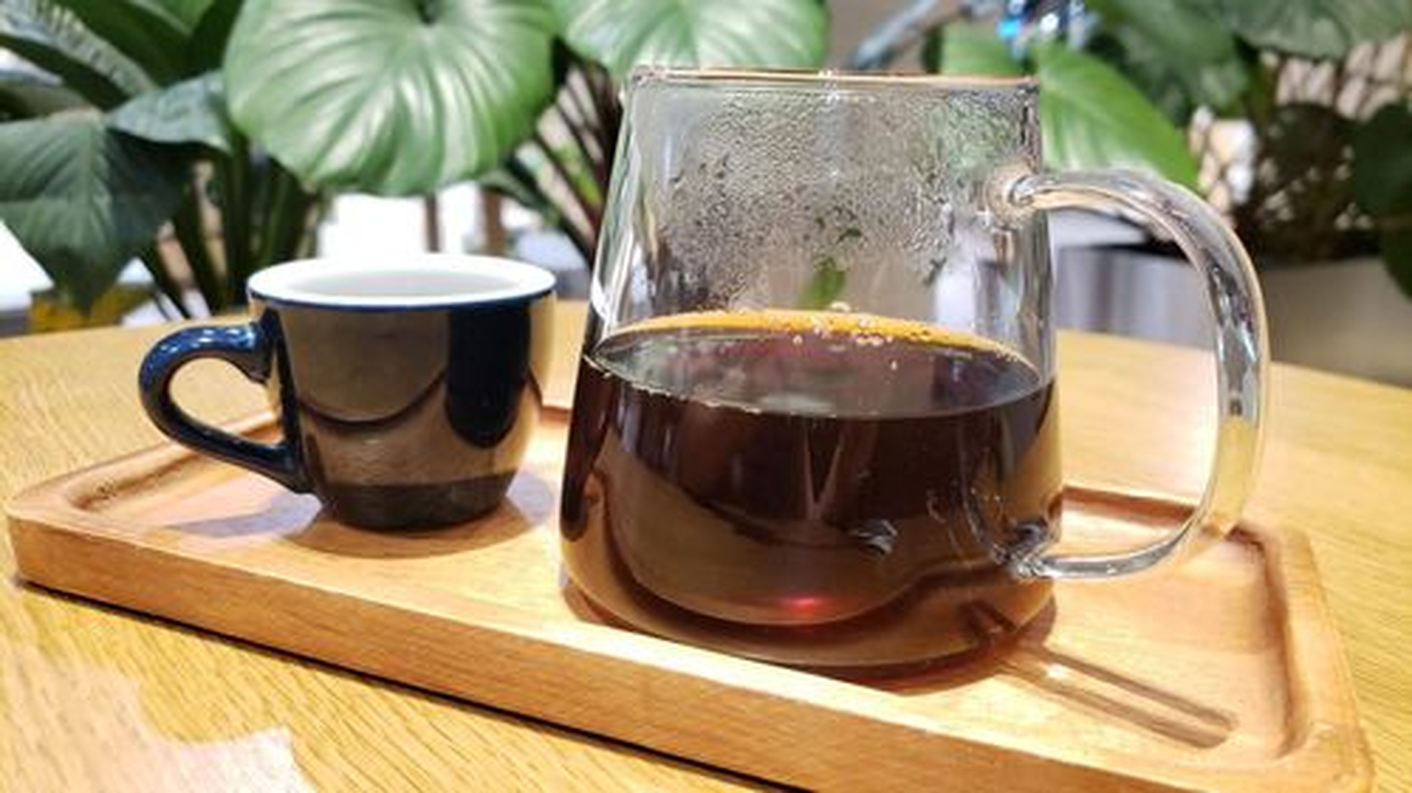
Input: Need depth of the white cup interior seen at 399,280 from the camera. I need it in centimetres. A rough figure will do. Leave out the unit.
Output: 50
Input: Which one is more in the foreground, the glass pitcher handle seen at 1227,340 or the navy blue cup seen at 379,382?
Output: glass pitcher handle
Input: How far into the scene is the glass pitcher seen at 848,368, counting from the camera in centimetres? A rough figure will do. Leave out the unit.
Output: 41
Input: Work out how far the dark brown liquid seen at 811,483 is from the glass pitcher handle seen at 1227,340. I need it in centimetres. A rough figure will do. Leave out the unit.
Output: 9
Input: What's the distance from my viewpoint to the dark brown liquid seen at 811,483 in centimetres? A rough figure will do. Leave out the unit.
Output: 39
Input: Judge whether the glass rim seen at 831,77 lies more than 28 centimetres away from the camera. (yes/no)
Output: yes
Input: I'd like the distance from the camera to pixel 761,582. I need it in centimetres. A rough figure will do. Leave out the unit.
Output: 39
